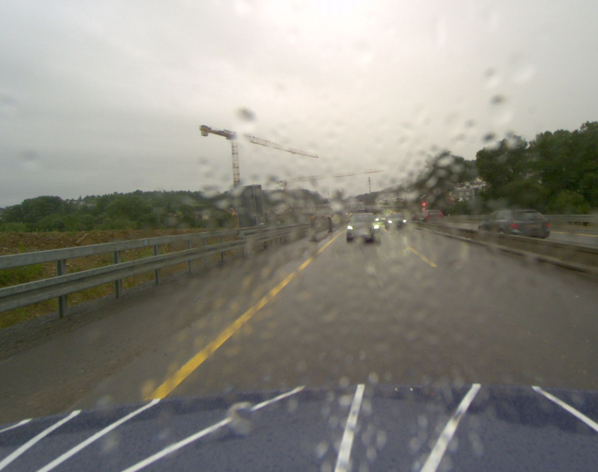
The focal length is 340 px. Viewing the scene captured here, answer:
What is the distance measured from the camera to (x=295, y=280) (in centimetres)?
887

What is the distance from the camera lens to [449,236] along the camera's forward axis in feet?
58.4

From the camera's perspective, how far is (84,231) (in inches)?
746

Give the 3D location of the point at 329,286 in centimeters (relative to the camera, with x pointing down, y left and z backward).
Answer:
(114, -77, -775)

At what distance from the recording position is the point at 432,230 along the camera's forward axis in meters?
21.9

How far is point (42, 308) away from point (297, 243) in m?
14.8

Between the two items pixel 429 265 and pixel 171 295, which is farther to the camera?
pixel 429 265

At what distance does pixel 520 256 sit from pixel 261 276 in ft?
25.4

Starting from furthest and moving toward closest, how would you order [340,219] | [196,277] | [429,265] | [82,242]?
1. [340,219]
2. [82,242]
3. [196,277]
4. [429,265]

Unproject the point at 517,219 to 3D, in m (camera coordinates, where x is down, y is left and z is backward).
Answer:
(-0.60, -8.67, -12.13)

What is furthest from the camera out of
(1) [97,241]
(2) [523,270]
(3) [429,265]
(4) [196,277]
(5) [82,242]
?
(1) [97,241]

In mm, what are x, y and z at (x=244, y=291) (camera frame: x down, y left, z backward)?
(1216, 1114, -8089)

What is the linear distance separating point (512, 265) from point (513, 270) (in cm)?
91

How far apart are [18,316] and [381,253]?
33.1 feet

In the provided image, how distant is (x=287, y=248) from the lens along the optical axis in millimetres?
17360

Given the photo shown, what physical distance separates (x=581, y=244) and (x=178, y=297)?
14.8m

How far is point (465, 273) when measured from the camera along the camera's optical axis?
812 cm

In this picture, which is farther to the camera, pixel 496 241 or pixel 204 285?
pixel 496 241

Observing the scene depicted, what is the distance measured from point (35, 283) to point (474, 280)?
13.6m

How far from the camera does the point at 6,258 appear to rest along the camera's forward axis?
13735 mm

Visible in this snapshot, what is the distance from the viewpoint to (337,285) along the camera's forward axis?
25.6ft

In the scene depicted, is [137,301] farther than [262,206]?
No

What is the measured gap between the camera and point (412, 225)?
106 ft
